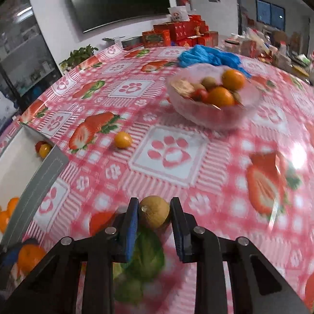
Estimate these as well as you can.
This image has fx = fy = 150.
Operator: Estimate depth: the small yellow-brown round fruit @ (154, 211).
Robot: Approximately 10 centimetres
Operator: Hey, how wide's the small yellow-brown round fruit @ (154, 211)?
Robot: Approximately 2 centimetres
